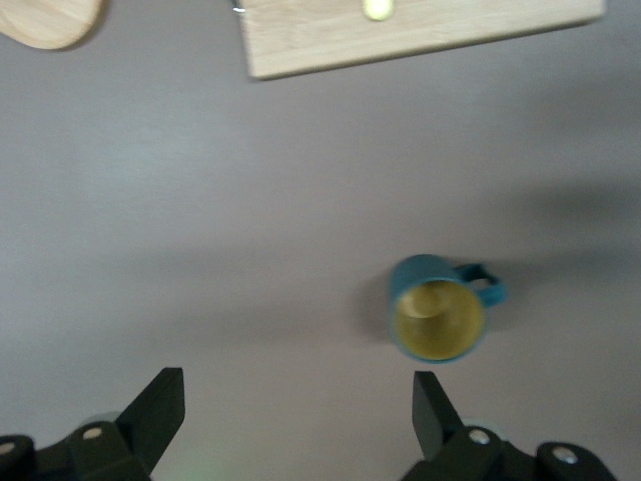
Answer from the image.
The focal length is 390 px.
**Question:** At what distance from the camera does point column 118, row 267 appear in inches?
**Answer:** 18.5

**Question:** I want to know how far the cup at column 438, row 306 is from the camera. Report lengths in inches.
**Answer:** 16.6

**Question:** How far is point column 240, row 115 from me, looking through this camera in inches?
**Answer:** 16.4

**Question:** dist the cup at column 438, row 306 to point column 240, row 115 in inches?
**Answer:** 11.6

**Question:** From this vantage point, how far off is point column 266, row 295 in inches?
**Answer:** 17.9

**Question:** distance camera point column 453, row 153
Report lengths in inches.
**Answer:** 15.8

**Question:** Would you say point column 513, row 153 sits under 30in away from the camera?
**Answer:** Yes

